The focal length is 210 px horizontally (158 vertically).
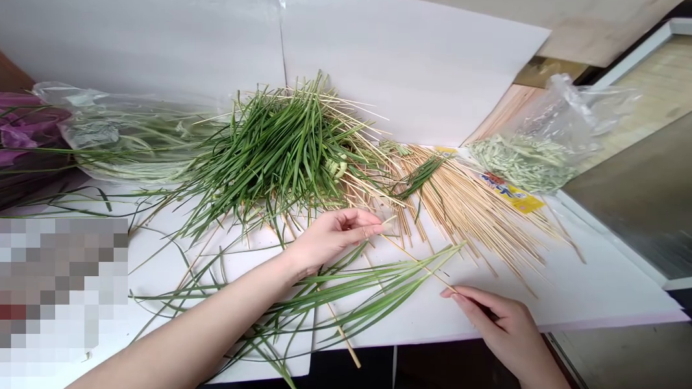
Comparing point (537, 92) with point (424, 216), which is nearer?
point (424, 216)

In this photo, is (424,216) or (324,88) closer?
(424,216)

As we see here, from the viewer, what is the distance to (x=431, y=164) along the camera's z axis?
502 millimetres

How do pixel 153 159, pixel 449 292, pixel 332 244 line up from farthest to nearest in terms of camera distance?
pixel 153 159 → pixel 449 292 → pixel 332 244

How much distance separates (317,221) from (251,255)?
0.441ft

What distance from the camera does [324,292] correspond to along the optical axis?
10.45 inches

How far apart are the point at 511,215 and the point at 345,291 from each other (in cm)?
38.9

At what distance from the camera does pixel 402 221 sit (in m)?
0.38

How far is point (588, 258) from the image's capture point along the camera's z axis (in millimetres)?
360

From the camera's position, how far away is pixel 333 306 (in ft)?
0.90

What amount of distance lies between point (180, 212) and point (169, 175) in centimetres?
10.7

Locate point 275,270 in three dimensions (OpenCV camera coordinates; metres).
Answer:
(-0.068, 0.099, 0.214)

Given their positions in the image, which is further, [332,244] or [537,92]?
[537,92]

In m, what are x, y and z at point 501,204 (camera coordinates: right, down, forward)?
(0.341, 0.028, 0.430)

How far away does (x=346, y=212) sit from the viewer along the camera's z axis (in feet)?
0.88

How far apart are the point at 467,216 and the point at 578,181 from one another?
1.172 feet

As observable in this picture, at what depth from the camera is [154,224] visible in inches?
13.21

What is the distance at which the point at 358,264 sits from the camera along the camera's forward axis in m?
0.31

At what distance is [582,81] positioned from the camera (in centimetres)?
42.5

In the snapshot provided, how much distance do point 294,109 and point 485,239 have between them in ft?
1.56

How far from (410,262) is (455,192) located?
27.1cm

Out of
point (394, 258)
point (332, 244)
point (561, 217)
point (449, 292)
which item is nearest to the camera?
point (332, 244)

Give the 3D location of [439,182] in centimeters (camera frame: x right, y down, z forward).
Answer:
(22.0, -3.8, 46.7)
